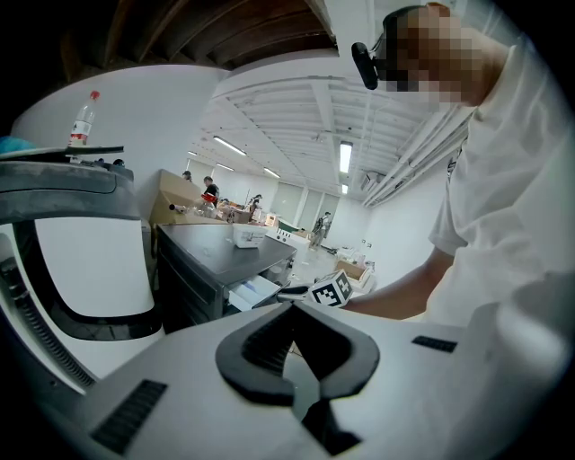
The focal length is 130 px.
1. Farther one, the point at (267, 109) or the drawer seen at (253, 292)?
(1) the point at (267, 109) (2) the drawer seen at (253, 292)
(1)
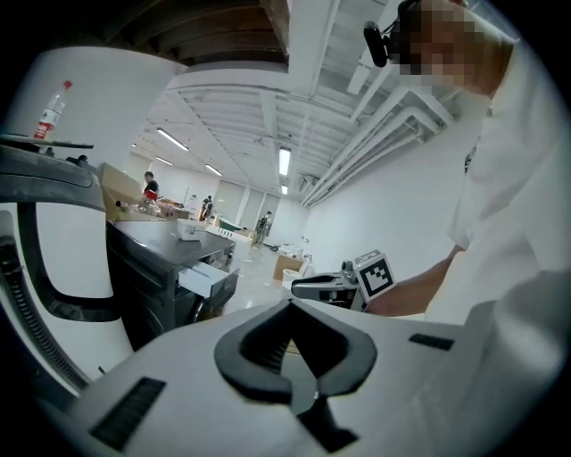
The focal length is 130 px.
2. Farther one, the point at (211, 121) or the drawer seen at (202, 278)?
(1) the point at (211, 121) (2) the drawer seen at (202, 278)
(1)
